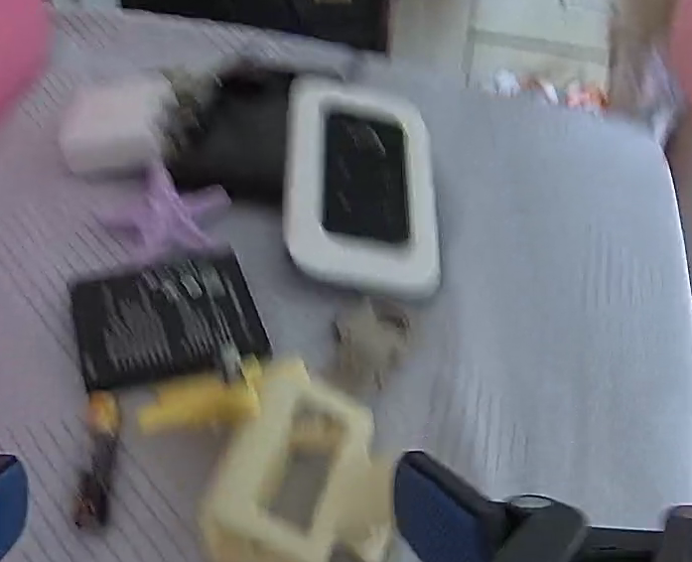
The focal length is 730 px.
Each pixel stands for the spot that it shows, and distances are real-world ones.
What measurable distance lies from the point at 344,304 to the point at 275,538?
0.107m

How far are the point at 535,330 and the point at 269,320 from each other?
3.92 inches

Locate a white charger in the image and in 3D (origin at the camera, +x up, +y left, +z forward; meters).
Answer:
[110,130], at (0.064, 0.098, 0.297)

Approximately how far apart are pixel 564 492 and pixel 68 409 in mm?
165

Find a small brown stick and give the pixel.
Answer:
(100, 458)

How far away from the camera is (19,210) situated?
0.954 ft

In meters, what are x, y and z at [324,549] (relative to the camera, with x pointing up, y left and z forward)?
(-0.070, 0.004, 0.186)

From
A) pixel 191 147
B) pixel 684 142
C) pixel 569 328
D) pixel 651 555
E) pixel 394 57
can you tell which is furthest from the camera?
pixel 394 57

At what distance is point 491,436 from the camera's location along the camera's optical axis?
0.779 ft

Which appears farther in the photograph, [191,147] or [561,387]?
[191,147]

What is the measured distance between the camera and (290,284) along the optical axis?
0.277 m

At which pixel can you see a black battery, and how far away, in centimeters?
(170, 319), 25.2 centimeters

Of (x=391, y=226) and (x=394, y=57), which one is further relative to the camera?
(x=394, y=57)

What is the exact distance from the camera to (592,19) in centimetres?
111.9

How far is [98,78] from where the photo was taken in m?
0.365

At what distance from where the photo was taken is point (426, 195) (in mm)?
300

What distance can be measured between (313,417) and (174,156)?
14.4 centimetres

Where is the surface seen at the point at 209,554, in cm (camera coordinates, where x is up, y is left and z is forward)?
(-7.8, 3.7, 19.8)

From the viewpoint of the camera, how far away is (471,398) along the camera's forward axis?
9.72 inches

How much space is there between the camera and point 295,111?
0.301 metres
